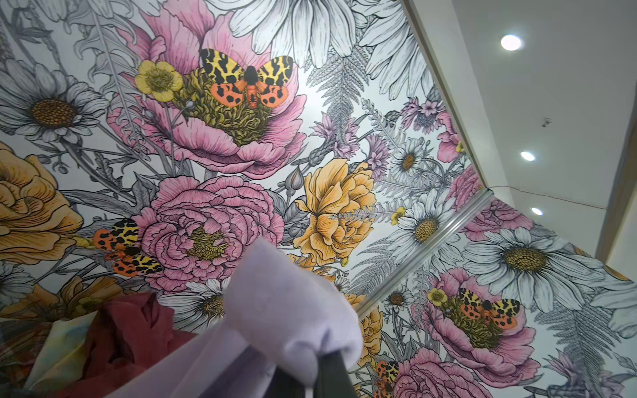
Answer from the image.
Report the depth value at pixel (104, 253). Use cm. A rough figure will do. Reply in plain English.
The z-distance from the camera to pixel (104, 253) is 47cm.
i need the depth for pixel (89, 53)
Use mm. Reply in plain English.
The camera sees pixel (89, 53) at a depth of 312mm.
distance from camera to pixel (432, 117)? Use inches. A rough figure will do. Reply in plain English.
Pixel (432, 117) appears at a camera distance of 23in.
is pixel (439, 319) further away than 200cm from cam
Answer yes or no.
no
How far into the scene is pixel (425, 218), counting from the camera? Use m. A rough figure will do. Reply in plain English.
From the lens, pixel (425, 218) is about 0.81m away.
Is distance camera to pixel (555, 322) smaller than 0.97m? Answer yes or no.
yes
